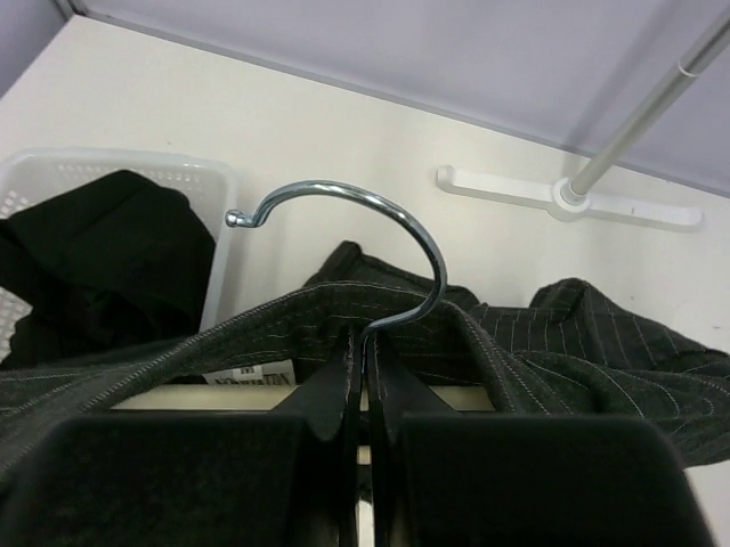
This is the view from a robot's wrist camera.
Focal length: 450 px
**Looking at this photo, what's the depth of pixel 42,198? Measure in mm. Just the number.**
528

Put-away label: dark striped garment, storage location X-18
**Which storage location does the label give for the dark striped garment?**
The label gives storage location X-18.

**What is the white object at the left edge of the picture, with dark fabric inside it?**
A plastic basket

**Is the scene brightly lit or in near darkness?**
Brightly lit

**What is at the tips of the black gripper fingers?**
A metal hanger hook

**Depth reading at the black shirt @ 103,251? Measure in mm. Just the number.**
390

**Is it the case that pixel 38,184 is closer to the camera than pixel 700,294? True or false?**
true

